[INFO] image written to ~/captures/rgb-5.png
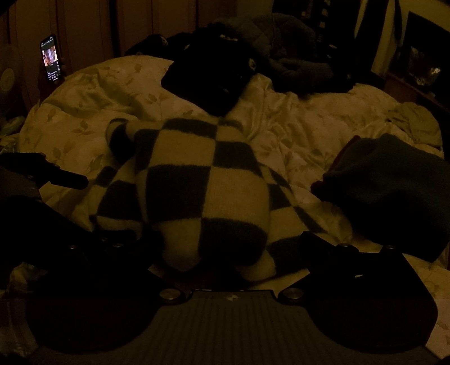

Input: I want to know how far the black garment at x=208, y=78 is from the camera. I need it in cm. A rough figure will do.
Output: 48 centimetres
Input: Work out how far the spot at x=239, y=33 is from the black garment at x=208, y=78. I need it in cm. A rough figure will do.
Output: 29 centimetres
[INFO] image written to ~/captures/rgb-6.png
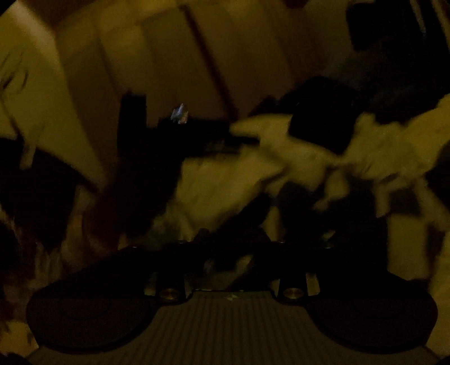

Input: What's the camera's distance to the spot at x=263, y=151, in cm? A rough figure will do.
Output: 55 centimetres
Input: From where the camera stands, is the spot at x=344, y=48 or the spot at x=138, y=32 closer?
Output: the spot at x=138, y=32
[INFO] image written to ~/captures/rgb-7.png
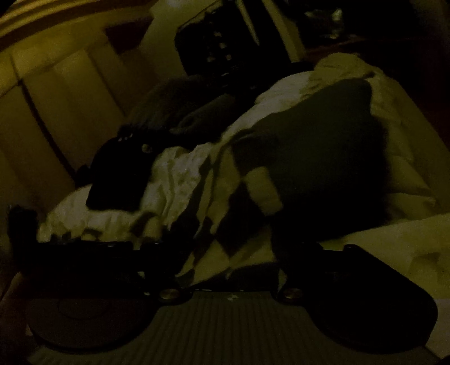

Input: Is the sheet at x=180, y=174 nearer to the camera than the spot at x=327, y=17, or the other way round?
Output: the sheet at x=180, y=174
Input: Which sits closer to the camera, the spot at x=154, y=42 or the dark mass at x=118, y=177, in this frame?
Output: the dark mass at x=118, y=177
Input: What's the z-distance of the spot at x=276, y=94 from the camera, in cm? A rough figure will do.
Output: 79 centimetres
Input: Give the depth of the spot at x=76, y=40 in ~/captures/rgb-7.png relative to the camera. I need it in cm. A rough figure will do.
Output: 130 centimetres
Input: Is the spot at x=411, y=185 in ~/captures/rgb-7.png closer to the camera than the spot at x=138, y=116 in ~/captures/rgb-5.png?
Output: yes
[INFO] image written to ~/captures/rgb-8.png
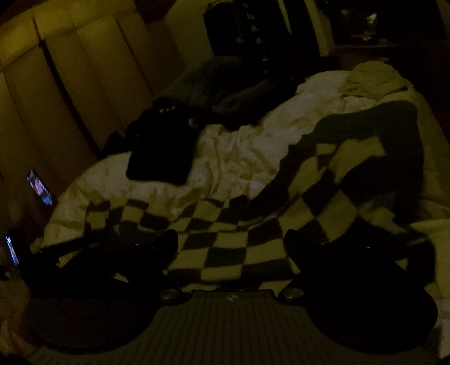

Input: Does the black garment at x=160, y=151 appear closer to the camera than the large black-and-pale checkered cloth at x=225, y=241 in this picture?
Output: no
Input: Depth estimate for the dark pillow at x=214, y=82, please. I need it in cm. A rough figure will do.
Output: 78 centimetres
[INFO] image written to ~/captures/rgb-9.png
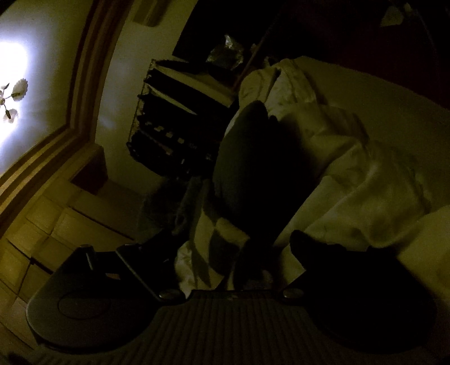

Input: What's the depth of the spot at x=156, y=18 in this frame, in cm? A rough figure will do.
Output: 161 centimetres
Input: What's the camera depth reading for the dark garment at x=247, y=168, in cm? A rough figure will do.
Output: 26 centimetres
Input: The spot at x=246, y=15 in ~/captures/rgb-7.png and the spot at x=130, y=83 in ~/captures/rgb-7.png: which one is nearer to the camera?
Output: the spot at x=246, y=15 in ~/captures/rgb-7.png
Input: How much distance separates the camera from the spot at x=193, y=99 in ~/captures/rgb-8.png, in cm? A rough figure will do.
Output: 73 centimetres
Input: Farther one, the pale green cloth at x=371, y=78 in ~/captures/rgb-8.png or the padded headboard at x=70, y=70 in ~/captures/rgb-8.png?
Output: the padded headboard
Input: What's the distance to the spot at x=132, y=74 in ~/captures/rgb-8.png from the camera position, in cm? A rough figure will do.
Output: 160 centimetres
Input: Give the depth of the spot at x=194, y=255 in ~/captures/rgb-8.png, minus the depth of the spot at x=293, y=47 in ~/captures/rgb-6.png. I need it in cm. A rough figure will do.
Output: -143 centimetres
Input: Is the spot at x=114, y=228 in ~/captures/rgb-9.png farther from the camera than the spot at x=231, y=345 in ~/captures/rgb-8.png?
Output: yes
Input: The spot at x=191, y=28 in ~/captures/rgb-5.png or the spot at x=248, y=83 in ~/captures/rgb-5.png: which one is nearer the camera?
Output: the spot at x=248, y=83 in ~/captures/rgb-5.png
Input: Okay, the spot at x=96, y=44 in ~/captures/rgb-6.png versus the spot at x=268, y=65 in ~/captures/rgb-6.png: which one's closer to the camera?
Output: the spot at x=96, y=44 in ~/captures/rgb-6.png
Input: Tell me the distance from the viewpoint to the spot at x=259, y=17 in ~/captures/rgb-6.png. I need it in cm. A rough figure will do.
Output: 153 centimetres
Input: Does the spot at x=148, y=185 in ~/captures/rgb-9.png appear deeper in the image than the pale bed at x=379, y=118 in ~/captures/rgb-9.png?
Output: yes
